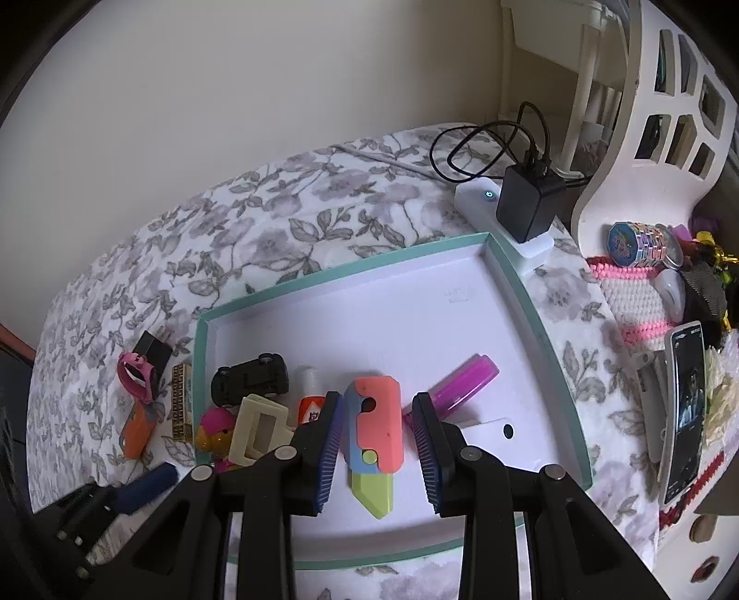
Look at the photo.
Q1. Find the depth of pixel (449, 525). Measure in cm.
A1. It's roughly 16.6 centimeters from the lens.

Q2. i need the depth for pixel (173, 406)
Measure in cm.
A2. I'd say 22.7 centimeters.

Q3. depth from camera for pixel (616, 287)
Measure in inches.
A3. Roughly 9.2 inches.

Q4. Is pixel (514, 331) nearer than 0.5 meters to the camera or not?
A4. yes

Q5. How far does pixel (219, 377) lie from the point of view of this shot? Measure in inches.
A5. 8.6 inches.

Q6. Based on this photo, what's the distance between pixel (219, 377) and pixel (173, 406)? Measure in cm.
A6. Roughly 7.8 centimeters.

